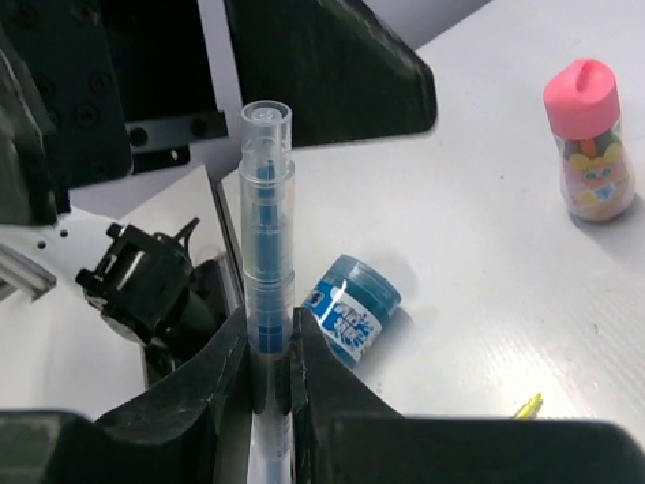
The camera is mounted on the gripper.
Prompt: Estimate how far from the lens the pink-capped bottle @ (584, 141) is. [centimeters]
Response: 35.9

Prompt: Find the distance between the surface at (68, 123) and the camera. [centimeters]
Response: 13.7

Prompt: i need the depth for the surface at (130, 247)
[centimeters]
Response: 43.6

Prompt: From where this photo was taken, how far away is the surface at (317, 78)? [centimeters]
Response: 12.7

